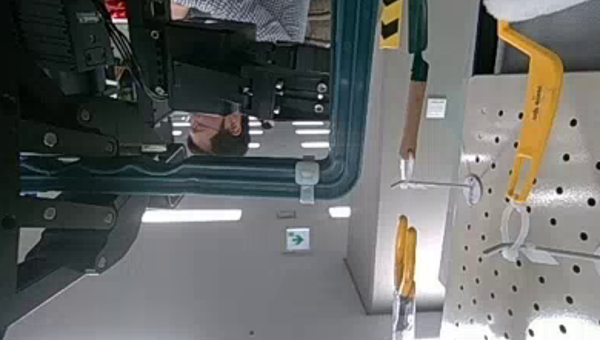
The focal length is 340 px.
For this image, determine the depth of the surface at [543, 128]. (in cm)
19.9 cm from the camera.

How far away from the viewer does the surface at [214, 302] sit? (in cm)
Roughly 291.2 cm.

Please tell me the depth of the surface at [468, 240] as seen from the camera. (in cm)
Estimated at 42.0 cm.

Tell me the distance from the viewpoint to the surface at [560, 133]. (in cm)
About 28.1 cm from the camera.

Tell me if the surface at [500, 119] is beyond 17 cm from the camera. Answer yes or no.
Yes.

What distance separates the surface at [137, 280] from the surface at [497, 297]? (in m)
Looks like 3.417 m.

